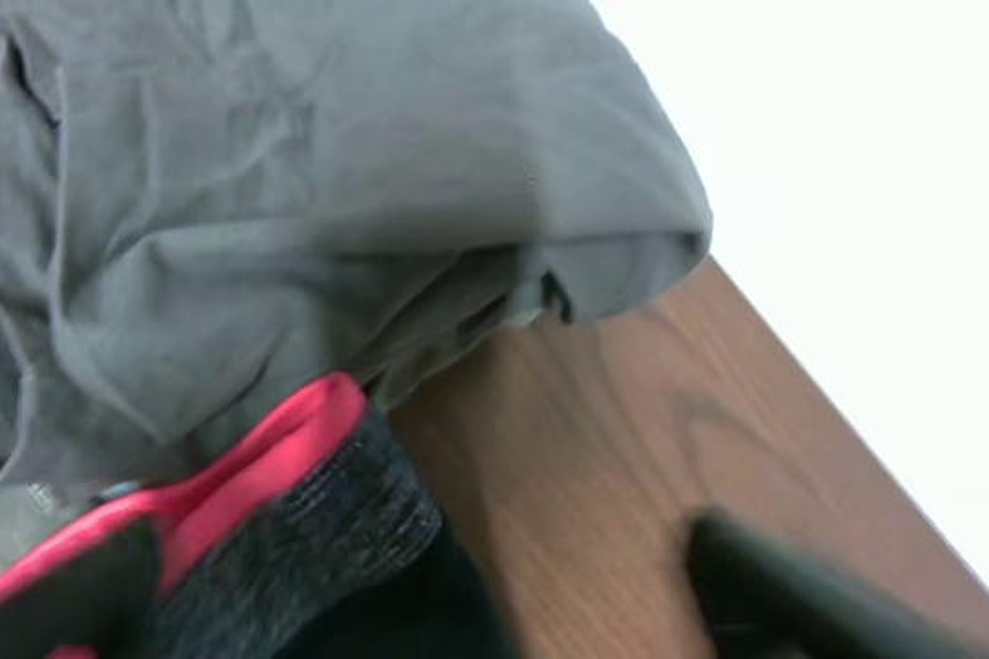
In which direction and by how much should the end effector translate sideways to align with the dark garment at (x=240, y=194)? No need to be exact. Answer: 5 centimeters left
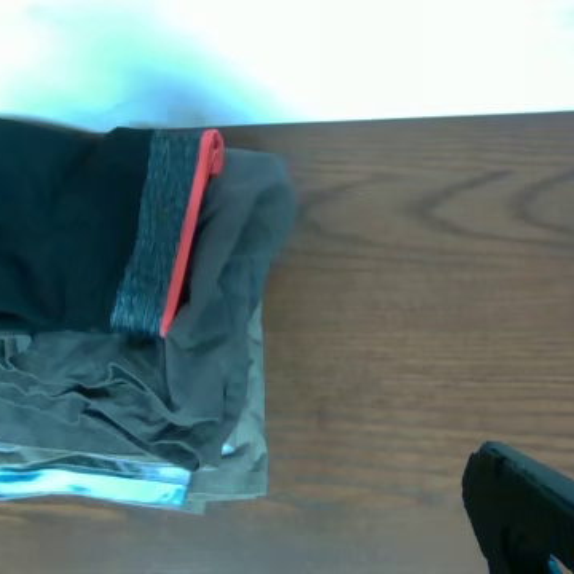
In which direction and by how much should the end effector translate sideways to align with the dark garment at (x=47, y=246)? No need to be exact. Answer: 13 centimeters left
